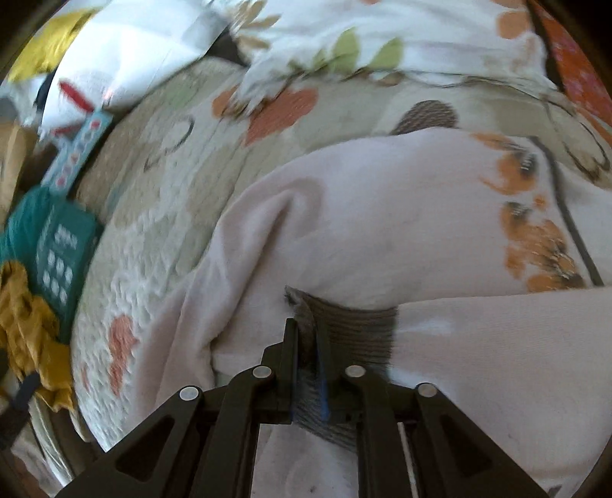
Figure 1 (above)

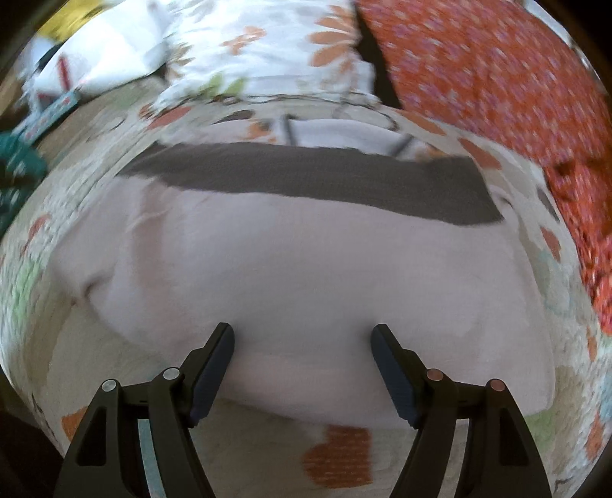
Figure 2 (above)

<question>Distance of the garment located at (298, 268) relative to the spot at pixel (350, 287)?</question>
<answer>1.3 in</answer>
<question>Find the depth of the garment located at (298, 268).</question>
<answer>5.4 in</answer>
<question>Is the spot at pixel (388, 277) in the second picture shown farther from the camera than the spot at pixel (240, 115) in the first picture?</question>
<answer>No</answer>
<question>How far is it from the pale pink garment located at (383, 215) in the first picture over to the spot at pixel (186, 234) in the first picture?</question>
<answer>6.2 in</answer>
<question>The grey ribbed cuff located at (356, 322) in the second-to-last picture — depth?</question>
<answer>4.5 in</answer>
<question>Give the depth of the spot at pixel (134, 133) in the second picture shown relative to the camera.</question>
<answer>11.5 in</answer>
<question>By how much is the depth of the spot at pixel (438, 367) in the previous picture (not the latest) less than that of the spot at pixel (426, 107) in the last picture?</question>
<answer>10.4 in</answer>
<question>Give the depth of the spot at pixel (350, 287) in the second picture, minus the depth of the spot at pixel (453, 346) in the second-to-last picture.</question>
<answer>1.7 in</answer>
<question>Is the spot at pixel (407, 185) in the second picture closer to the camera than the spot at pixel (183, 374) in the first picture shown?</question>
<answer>No</answer>
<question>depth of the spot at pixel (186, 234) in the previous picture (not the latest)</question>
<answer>7.3 in</answer>
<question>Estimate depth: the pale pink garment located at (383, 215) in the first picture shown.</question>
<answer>5.1 in</answer>
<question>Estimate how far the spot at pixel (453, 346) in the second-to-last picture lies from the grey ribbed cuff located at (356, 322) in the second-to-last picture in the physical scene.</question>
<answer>2.0 in</answer>
